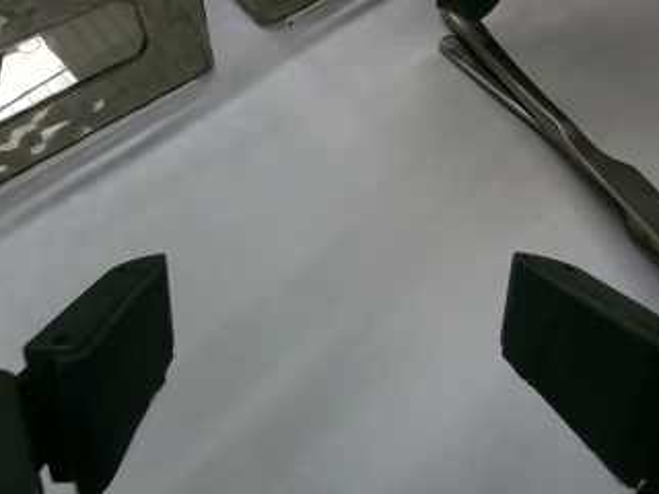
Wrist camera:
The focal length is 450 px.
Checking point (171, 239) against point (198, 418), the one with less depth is point (198, 418).
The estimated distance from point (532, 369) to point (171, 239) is 15.5 centimetres.
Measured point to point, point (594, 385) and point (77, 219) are 20.3 centimetres apart.
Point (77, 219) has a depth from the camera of 19.7 centimetres.
